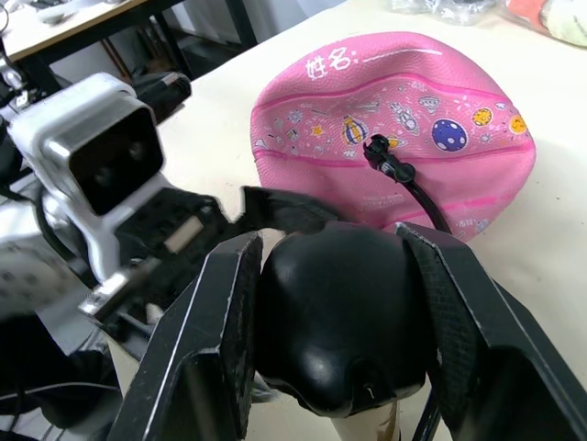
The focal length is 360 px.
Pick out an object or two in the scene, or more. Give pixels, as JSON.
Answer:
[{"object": "needle", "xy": [376, 150]}]

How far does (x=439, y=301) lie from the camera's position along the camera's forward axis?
0.071 metres

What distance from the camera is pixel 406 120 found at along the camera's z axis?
24.8 centimetres

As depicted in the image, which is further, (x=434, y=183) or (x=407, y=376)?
(x=434, y=183)

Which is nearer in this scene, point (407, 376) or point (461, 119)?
point (407, 376)

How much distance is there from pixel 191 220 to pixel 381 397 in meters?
0.125

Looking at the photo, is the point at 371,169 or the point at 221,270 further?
the point at 371,169

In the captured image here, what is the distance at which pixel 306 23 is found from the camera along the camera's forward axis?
70.3cm

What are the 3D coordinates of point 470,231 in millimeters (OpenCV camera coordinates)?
(107, 11, 215)

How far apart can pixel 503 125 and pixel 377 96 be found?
0.080 m

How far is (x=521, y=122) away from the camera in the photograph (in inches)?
8.35

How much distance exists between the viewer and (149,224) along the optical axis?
16.6 cm

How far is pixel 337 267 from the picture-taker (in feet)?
0.258

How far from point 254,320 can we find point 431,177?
19.1cm

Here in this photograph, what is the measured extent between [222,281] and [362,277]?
0.097 ft

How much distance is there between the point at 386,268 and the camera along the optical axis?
80 mm

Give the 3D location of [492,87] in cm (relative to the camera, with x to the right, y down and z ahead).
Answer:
(11.9, -7.5, 21.4)

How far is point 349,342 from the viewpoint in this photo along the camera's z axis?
0.069 meters
